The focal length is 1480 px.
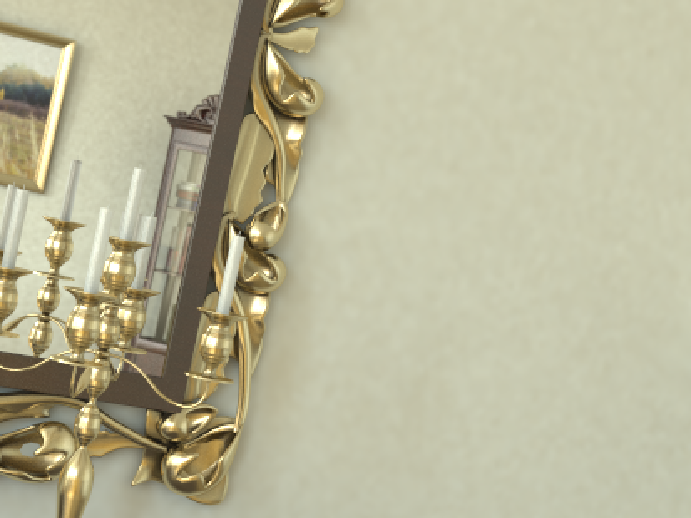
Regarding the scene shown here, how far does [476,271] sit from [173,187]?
2.10 feet

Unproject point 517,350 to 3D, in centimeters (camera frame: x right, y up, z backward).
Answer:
(34, -18, -293)

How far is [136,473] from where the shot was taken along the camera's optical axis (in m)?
2.64

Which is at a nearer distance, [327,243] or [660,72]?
[327,243]

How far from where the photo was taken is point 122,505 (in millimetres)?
2654

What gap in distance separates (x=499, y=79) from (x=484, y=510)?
0.85 metres

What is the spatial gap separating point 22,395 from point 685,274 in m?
1.38

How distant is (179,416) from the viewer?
261cm

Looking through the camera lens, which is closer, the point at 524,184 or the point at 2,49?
the point at 2,49

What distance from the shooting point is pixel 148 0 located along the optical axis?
2544 millimetres

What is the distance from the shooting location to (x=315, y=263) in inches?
108

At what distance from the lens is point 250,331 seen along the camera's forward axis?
2694 mm

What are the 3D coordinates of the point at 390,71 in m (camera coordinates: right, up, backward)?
(0.09, 0.35, -2.78)

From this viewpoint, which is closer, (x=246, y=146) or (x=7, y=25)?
(x=7, y=25)

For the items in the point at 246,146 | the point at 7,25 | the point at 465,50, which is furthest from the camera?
the point at 465,50

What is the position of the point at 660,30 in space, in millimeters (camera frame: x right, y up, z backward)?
(636, 461, -2988)

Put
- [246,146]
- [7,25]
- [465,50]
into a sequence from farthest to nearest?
[465,50] > [246,146] > [7,25]

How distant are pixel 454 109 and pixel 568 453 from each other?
74 cm

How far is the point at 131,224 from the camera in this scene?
2.32 meters

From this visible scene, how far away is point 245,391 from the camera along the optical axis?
267 centimetres

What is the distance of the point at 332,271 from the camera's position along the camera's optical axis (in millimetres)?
2766

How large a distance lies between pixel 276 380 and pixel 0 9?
2.67 ft

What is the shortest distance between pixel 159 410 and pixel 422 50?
83 cm
